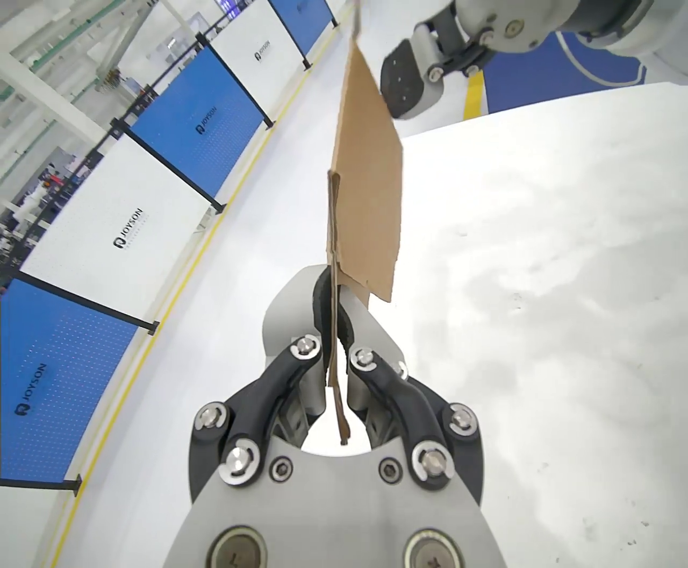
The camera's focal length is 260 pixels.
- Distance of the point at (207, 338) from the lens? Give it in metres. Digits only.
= 1.77
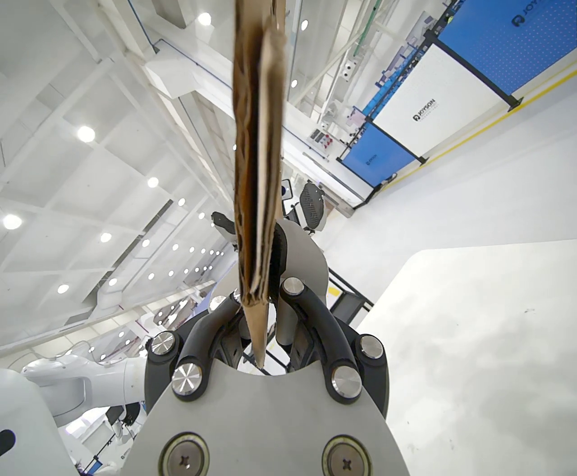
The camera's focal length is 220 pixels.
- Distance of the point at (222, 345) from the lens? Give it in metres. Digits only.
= 0.08
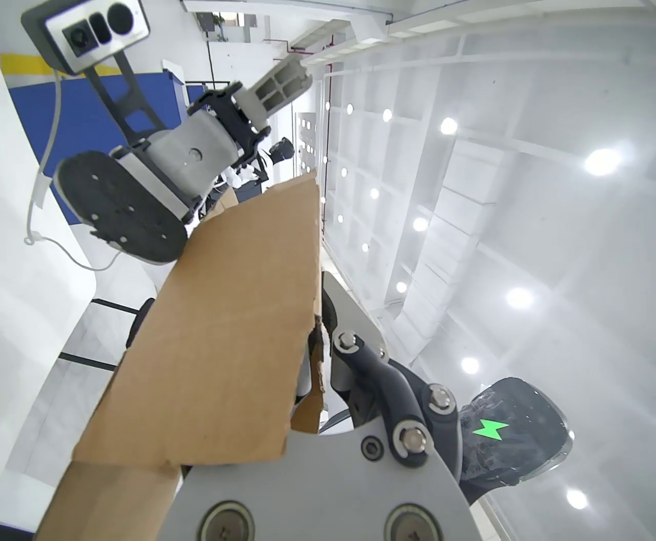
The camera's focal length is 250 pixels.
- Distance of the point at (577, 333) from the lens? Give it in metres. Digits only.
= 3.46
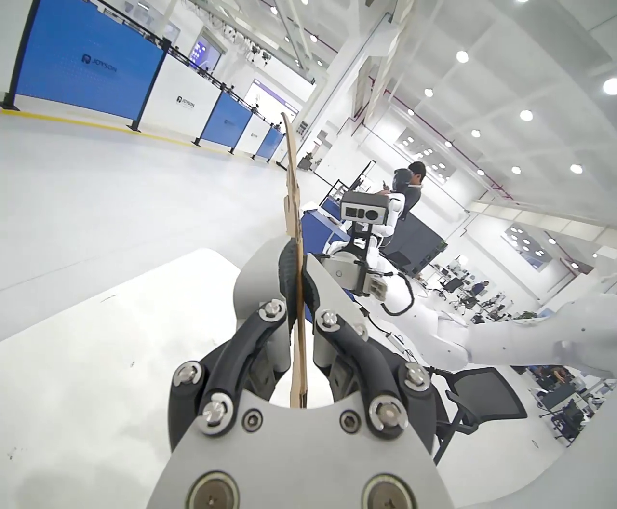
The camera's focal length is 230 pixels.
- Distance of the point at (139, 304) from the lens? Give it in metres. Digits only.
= 0.46
